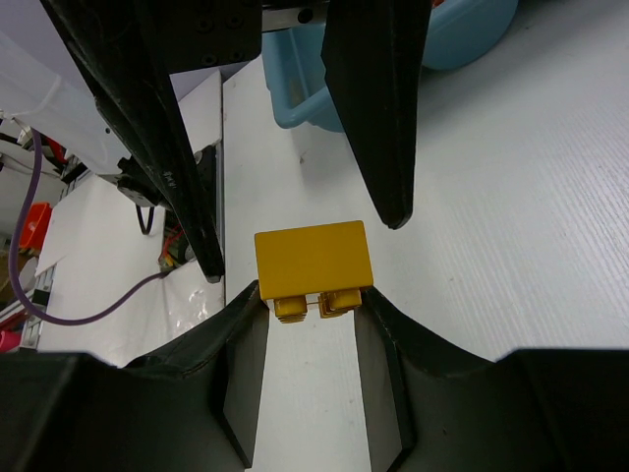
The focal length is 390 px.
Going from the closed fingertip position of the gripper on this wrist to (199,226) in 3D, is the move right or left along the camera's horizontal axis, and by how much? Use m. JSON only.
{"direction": "left", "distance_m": 0.029}

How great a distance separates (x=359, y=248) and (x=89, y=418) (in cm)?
8.1

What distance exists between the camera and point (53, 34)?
62.5 centimetres

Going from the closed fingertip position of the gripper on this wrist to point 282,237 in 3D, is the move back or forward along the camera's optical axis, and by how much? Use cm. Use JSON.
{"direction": "back", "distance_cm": 4.0}

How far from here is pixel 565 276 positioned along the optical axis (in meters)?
0.28

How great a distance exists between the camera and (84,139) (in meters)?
0.42

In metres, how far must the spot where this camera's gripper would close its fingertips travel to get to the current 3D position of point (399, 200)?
0.05

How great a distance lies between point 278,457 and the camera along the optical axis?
350mm

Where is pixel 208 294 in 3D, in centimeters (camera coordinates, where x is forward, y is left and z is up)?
(49.4, 13.1, -7.7)

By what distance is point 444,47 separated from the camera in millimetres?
359

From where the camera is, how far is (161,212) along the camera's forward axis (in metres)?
0.65

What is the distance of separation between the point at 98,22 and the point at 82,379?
0.07 meters

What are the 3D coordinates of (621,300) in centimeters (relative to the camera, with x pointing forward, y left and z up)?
(25.1, -20.4, -4.3)

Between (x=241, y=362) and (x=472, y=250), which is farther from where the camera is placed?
(x=472, y=250)

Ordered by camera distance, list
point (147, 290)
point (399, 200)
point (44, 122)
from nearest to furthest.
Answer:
point (399, 200), point (44, 122), point (147, 290)

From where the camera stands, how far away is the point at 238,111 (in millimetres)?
635

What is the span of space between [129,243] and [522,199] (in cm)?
61.1

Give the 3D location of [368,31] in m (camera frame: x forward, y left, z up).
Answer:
(0.107, -0.016, 0.056)

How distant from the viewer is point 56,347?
684 mm

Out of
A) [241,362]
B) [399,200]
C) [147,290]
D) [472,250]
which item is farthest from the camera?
[147,290]

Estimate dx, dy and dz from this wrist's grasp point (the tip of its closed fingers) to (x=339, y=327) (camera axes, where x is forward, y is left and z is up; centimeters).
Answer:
(21.8, -2.7, -6.8)

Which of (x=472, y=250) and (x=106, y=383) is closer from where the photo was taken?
(x=106, y=383)

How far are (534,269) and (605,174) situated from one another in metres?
0.09

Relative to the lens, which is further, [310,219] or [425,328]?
[310,219]

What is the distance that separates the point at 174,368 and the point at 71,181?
3.703 feet

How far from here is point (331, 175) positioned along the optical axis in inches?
17.78

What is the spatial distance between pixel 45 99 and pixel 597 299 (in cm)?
50.2
